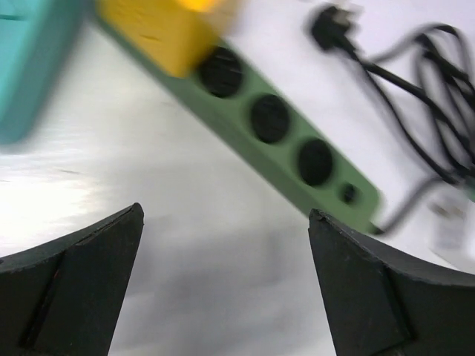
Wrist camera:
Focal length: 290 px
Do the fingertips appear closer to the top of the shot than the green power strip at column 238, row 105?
No.
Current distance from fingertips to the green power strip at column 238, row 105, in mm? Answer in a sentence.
From the fingertips, the distance to the green power strip at column 238, row 105 comes to 80 mm.
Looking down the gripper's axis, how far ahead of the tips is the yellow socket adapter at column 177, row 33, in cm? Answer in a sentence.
The yellow socket adapter at column 177, row 33 lies ahead of the gripper tips, along the gripper axis, by 6.4 cm.
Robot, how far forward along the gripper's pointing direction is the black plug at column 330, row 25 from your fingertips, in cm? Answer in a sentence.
In the gripper's forward direction, the gap from the tips to the black plug at column 330, row 25 measures 18.1 cm.
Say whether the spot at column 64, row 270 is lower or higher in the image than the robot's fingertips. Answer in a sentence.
In the image, the spot at column 64, row 270 appears lower than the robot's fingertips.
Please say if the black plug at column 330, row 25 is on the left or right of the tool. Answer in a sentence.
For alignment with the black plug at column 330, row 25, the direction of travel is right.
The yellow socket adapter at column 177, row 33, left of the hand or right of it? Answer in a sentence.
The lateral correction needed for the yellow socket adapter at column 177, row 33 is to the left.
